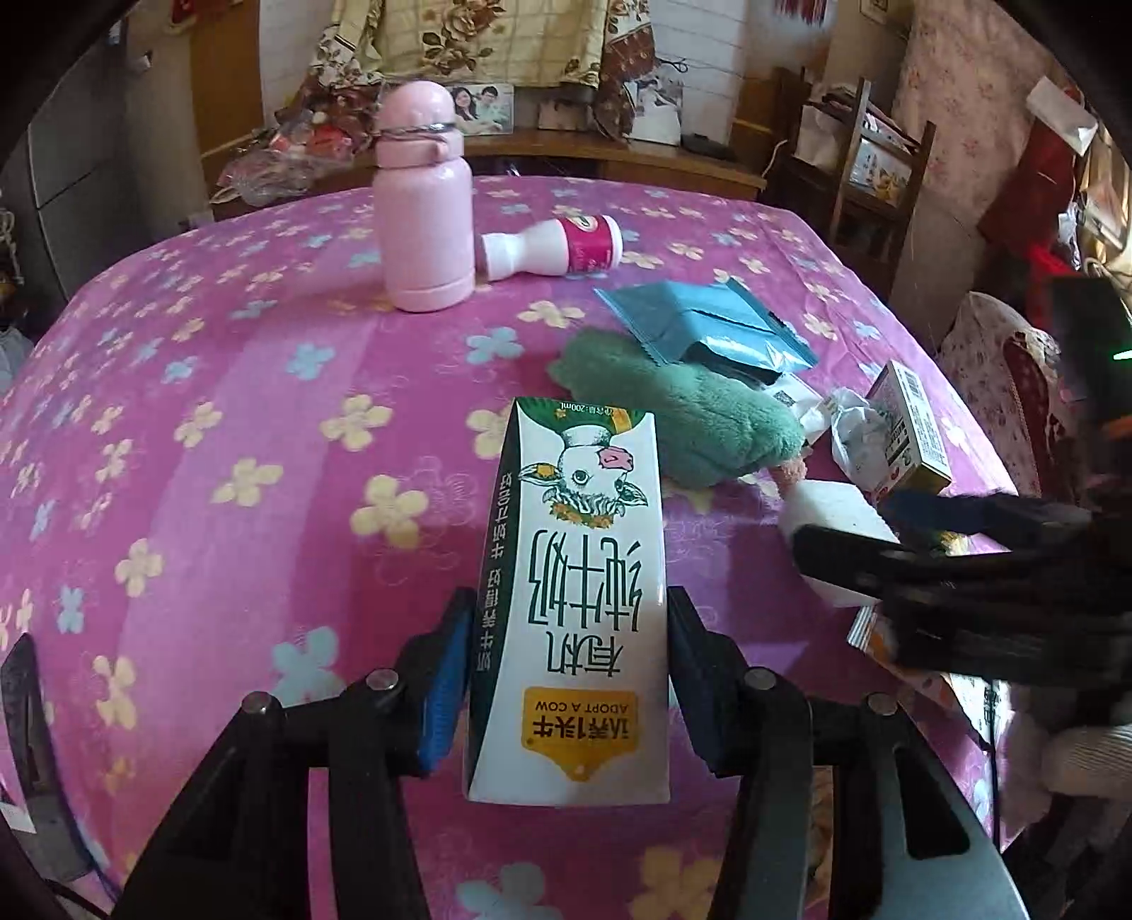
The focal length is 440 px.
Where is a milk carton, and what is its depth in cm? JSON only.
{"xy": [577, 602], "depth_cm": 10.4}
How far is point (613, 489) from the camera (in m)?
0.12
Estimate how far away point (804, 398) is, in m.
0.23
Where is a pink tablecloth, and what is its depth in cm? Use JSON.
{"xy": [213, 425], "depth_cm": 21.0}
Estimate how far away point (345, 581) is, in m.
0.17
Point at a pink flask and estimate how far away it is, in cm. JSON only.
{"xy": [423, 199], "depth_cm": 21.6}
